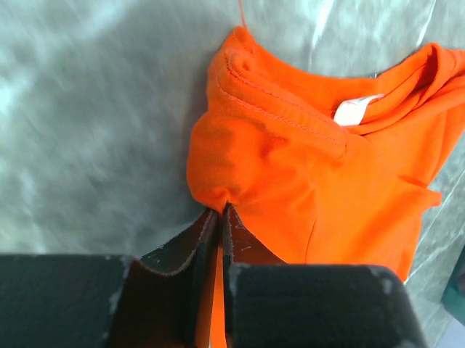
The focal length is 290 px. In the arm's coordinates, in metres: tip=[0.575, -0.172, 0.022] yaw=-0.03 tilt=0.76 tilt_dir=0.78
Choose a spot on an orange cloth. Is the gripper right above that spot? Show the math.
Orange cloth: at (327, 192)
Where the gripper would land: (215, 205)
Offset right in the image ≈ 0.082 m
Offset up in the image ≈ -0.009 m (measured in the arm's xy plane; from this camera angle, the point appears above the landing spot)
Image right, in the arm's axes = (cos(yaw), sin(yaw)) = (cos(-0.03), sin(-0.03)) = (1.000, -0.030)
Image up, in the arm's axes = (-sin(yaw), cos(yaw)) = (0.030, 1.000)
Move = offset right * image right + offset up * image up = 0.082 * (1.000, -0.030) + (-0.009) * (0.030, 1.000) = (0.082, -0.011) m
Target = tip + move = (0.575, -0.172) + (0.082, -0.011) = (0.657, -0.183) m
Length of the move = sqrt(0.082^2 + (-0.011)^2) = 0.083 m
Lined up (within 0.02 m)? 0.083 >= 0.02, so no
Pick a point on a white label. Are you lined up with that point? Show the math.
White label: at (349, 114)
Where the gripper would land: (215, 205)
Offset right in the image ≈ 0.092 m
Offset up in the image ≈ 0.044 m
Image right, in the arm's axes = (cos(yaw), sin(yaw)) = (cos(-0.03), sin(-0.03)) = (1.000, -0.030)
Image up, in the arm's axes = (-sin(yaw), cos(yaw)) = (0.030, 1.000)
Move = offset right * image right + offset up * image up = 0.092 * (1.000, -0.030) + 0.044 * (0.030, 1.000) = (0.093, 0.041) m
Target = tip + move = (0.575, -0.172) + (0.093, 0.041) = (0.668, -0.131) m
Length of the move = sqrt(0.093^2 + 0.041^2) = 0.102 m
Lined up (within 0.02 m)? 0.102 >= 0.02, so no
